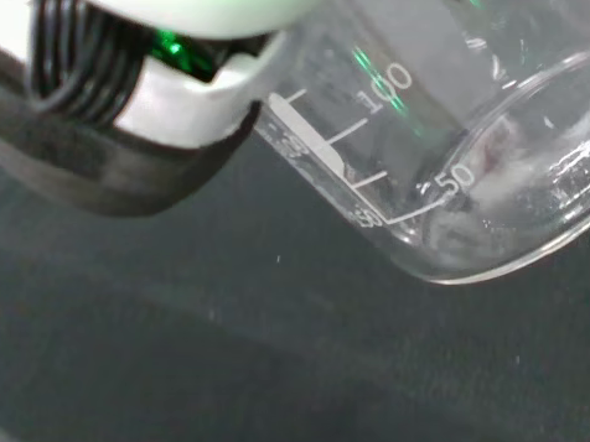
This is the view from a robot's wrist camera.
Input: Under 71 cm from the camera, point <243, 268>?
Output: Yes.
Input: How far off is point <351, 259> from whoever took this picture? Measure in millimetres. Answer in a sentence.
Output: Point <351, 259> appears at a camera distance of 269 mm.
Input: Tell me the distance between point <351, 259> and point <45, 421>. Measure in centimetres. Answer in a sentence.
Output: As the crow flies, point <351, 259> to point <45, 421> is 13 cm.
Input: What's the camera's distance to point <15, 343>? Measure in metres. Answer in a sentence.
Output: Seen from the camera, point <15, 343> lies at a depth of 0.32 m.
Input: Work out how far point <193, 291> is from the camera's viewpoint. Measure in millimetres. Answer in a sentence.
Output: The distance from the camera to point <193, 291> is 293 mm.
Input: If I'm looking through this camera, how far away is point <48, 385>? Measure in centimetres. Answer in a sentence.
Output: Along the camera's viewing axis, point <48, 385> is 29 cm out.
